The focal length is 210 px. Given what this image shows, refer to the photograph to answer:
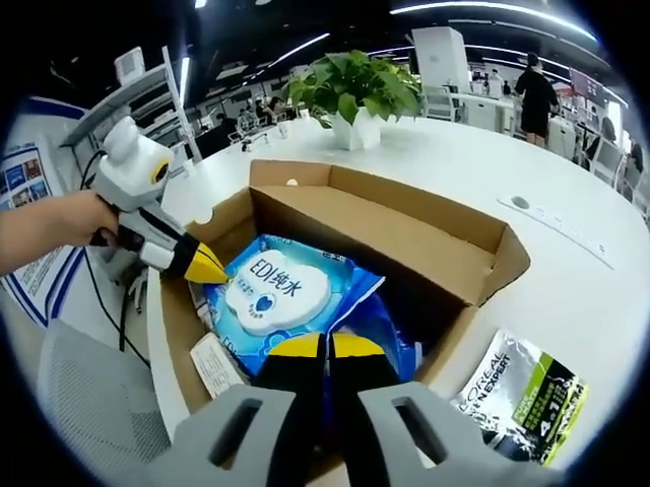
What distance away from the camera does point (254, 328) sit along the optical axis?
0.139 meters

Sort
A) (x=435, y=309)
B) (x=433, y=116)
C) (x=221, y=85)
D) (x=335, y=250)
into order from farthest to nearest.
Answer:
(x=221, y=85) → (x=433, y=116) → (x=335, y=250) → (x=435, y=309)

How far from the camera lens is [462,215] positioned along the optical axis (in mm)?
212

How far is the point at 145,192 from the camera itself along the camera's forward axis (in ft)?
0.478

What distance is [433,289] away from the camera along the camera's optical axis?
11.0cm

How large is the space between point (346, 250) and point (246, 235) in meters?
0.191

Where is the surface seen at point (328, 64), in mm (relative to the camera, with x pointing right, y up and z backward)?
(6, 410, -376)

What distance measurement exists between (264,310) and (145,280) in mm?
2120

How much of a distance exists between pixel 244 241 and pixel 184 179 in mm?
1015

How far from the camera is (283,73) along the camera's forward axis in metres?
4.769

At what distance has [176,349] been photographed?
11.0 centimetres

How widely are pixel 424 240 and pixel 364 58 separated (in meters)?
0.485

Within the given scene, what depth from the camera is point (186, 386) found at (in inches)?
3.45

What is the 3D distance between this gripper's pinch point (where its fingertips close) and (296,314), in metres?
0.034

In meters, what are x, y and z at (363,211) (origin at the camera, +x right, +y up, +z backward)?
(0.042, 0.032, -0.241)

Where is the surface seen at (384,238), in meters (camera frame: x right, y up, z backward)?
(0.045, 0.001, -0.162)

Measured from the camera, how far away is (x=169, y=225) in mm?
185

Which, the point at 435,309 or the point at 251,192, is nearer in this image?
the point at 435,309

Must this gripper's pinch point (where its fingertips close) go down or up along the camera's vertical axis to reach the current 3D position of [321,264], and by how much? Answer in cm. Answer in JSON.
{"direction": "up", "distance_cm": 3.6}

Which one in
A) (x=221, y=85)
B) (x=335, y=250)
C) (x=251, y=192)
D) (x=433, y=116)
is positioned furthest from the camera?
(x=221, y=85)

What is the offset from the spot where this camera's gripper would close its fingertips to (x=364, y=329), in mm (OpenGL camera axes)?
(14, -4, -4)

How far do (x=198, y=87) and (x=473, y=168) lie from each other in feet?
22.265

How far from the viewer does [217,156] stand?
3.786ft

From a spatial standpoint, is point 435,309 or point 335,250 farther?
point 335,250

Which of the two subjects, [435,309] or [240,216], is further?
[240,216]

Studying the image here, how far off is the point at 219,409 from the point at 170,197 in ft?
3.301

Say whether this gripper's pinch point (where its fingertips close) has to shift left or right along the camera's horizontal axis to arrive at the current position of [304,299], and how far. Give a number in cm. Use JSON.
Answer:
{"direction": "left", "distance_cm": 2.7}
